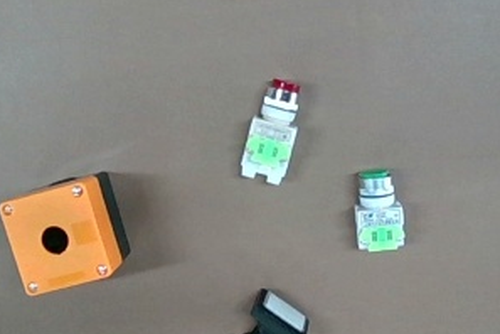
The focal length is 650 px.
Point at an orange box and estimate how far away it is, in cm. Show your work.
Location: (64, 228)
Edge pixels: (51, 186), (80, 283)
Size in the image = √((80 − 51)² + (283 − 186)²) = 101 px
True size ≈ 7.8 cm
Distance from the camera = focal length × true size ÷ size in the image = 650 × 7.8 ÷ 101 = 50.2 cm
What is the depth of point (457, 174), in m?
0.545
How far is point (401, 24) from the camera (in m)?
0.530
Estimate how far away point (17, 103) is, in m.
0.552
